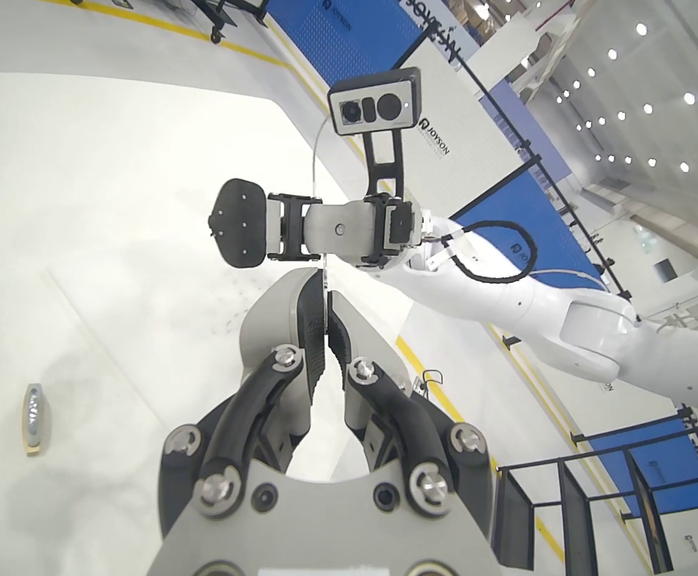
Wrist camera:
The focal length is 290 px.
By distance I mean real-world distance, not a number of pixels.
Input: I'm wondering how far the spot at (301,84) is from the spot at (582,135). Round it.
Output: 5.5 m.
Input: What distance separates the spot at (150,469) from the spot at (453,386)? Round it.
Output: 2.3 m.
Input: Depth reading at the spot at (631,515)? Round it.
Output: 3.8 m.
